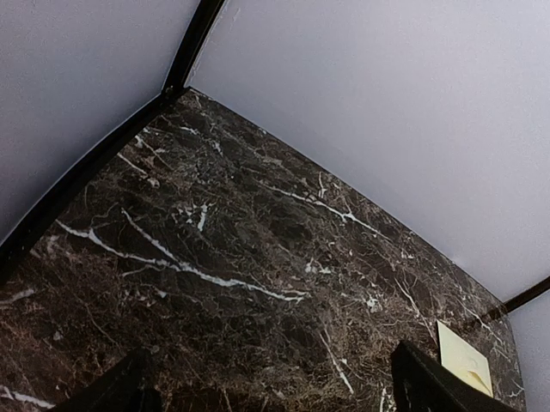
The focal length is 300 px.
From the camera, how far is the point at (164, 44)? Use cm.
37.3 cm
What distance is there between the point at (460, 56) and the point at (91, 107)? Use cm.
55.4 cm
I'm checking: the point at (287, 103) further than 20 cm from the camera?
yes
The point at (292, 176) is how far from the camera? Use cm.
47.8 cm
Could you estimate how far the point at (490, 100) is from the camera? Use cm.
41.3 cm
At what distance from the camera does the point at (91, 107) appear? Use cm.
27.2 cm
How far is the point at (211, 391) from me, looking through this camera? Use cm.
22.0 cm
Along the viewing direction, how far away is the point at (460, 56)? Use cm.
38.3 cm
